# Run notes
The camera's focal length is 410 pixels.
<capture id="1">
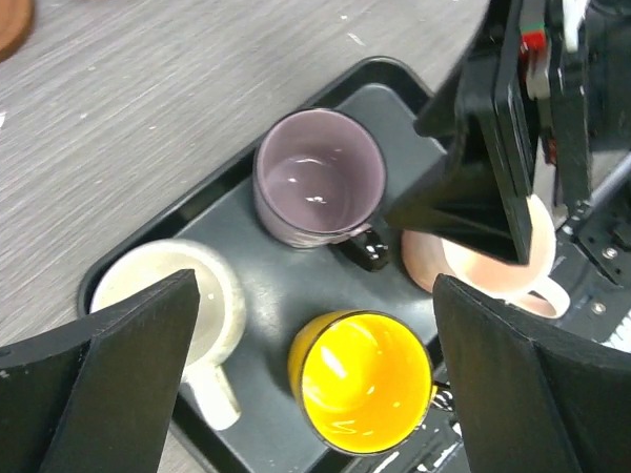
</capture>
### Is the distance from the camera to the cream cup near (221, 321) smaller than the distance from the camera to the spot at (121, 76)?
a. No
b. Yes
b.

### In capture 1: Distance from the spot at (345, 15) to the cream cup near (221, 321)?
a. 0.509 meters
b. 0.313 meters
b.

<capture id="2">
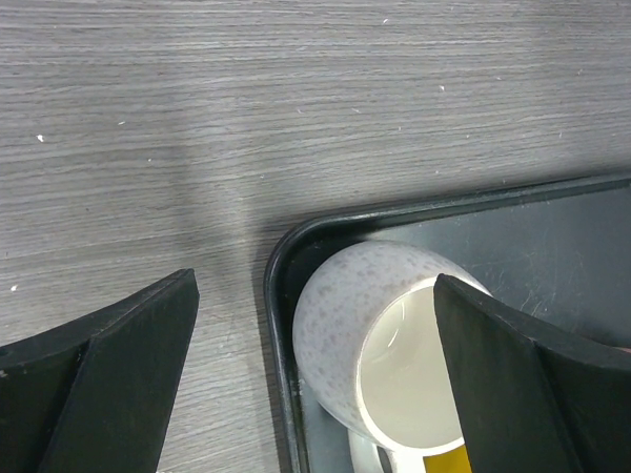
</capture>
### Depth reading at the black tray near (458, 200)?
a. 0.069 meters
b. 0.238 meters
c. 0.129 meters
b.

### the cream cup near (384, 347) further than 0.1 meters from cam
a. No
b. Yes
b.

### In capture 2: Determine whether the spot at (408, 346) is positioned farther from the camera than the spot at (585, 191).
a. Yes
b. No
b.

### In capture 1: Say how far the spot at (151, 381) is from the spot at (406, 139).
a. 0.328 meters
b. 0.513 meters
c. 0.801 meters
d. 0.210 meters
a.

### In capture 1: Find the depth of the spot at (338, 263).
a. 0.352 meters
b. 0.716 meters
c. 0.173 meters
a.

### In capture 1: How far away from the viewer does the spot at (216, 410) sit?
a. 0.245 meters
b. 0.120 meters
a.

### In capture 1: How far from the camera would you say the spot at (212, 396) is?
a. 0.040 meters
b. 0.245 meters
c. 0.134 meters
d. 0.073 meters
b.

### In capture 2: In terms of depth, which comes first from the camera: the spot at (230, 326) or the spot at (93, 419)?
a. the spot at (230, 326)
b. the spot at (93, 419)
b.

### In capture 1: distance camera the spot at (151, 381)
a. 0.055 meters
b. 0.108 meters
b.

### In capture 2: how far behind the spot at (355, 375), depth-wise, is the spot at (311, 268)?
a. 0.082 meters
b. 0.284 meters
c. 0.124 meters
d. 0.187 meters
a.

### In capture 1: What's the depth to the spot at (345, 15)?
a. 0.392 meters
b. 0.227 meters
a.

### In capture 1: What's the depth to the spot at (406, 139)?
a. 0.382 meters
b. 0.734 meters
a.

